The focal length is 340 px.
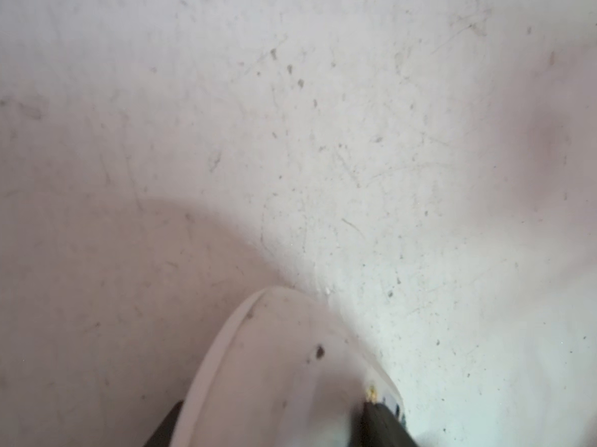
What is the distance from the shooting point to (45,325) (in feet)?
0.248

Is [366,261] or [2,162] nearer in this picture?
[2,162]

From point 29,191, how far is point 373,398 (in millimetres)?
100

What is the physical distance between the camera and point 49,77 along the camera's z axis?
0.069 metres

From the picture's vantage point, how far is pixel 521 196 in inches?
7.07

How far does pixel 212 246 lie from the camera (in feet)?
0.308

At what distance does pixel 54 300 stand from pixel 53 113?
4.0cm

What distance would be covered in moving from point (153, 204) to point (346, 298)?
74mm

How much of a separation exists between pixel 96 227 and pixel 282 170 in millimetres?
52

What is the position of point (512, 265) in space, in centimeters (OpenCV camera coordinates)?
(11.3, 2.1, 18.7)

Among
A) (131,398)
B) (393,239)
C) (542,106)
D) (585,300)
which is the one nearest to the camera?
(131,398)

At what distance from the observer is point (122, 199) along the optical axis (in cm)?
8.0

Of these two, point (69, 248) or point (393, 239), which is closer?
point (69, 248)

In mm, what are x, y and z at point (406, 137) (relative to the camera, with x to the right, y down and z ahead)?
(40, -30, 129)

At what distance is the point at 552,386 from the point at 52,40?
32.1cm

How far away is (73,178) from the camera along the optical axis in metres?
0.074

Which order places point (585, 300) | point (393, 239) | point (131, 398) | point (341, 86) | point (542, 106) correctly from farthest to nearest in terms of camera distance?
point (585, 300) → point (542, 106) → point (393, 239) → point (341, 86) → point (131, 398)

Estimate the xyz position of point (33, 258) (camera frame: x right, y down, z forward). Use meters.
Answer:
(-0.060, 0.007, 0.072)

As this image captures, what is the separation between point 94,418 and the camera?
3.32 inches

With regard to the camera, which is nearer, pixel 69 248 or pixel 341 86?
pixel 69 248

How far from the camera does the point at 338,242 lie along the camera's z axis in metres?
0.118

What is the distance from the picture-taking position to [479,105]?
14.9 cm
